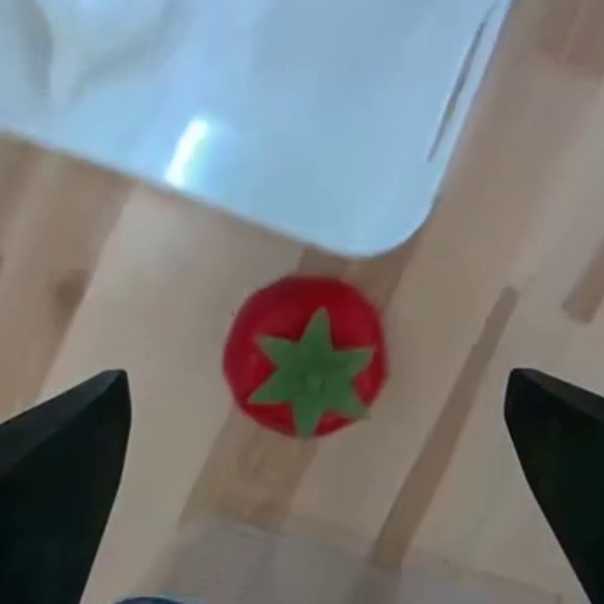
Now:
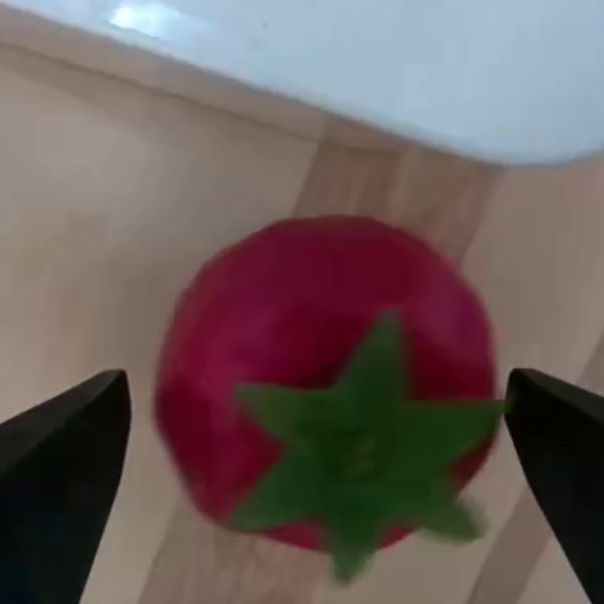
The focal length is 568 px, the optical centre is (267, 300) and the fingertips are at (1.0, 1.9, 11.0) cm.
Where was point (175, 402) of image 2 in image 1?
[232, 359]
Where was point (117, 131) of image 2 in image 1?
[201, 233]
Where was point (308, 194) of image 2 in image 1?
[302, 266]
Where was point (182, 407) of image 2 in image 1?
[235, 361]
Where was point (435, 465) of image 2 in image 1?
[345, 381]
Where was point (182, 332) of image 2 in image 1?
[238, 327]
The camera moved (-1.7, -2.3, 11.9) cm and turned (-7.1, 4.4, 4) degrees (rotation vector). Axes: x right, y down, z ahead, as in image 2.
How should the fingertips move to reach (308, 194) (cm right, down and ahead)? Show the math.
In image 1: (302, 266)
Lens distortion: small
Corrected for the turn = (302, 266) rotated by (7.1, -4.4, -4) degrees = (254, 194)
Disparity in x = 254 - 308 = -54 px
Pixels from centre = 254 - 267 = -13 px
Depth = (focal length * move right - pixels from centre * move ahead) / disparity = (568 * (-1.7) - (-13) * 11.9) / (-54) = (-965.6 - (-154.7)) / (-54) = -810.9 / (-54) = 15.0 cm
Right of the camera = (x - centre x) * depth / focal length = (308 - 267) * 15.0 / 568 = 1.1 cm
Down from the camera = (y - centre y) * depth / focal length = (194 - 300) * 15.0 / 568 = -2.8 cm
Offset = (right, down, depth) - fingertips = (1.1, -2.8, 15.0) - (1.0, 1.9, 11.0) = (0.1, -4.7, 4.0) cm
Between the fingers? no
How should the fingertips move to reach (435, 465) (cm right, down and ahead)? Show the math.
In image 1: (345, 381)
Lens distortion: small
Corrected for the turn = (345, 381) rotated by (7.1, -4.4, -4) degrees = (303, 306)
Disparity in y = 306 - 465 = -159 px
Pixels from centre = 306 - 300 = 6 px
Depth = (focal length * move down - pixels from centre * move ahead) / disparity = (568 * (-2.3) - 6 * 11.9) / (-159) = (-1306.4 - 71.4) / (-159) = -1377.8 / (-159) = 8.7 cm
Right of the camera = (x - centre x) * depth / focal length = (435 - 267) * 8.7 / 568 = 2.6 cm
Down from the camera = (y - centre y) * depth / focal length = (465 - 300) * 8.7 / 568 = 2.5 cm
Offset = (right, down, depth) - fingertips = (2.6, 2.5, 8.7) - (1.0, 1.9, 11.0) = (1.6, 0.6, -2.3) cm
Between the fingers? yes
